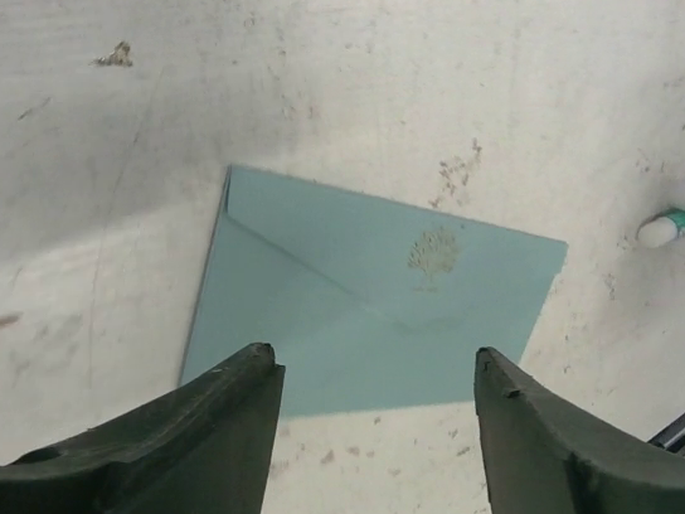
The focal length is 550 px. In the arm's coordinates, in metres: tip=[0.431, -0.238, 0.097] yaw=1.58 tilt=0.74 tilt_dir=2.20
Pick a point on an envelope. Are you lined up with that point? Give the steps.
Envelope: at (363, 281)
Spot straight below the gripper: (245, 252)
Offset right in the picture ≈ 0.054 m
Offset up in the picture ≈ -0.028 m
Picture right, in the arm's axes = (cos(yaw), sin(yaw)) = (cos(1.58), sin(1.58)) = (-0.009, 1.000)
Picture up, in the arm's axes = (-sin(yaw), cos(yaw)) = (-1.000, -0.009)
Move = offset right × picture right + offset up × picture up = 0.054 × (-0.009, 1.000) + (-0.028) × (-1.000, -0.009) = (0.028, 0.054) m
Goal = tip + move = (0.431, -0.238) + (0.028, 0.054) = (0.459, -0.184) m
Length of the move = √(0.028² + 0.054²) = 0.061 m
Lined up (within 0.02 m)? 0.061 ≥ 0.02, so no
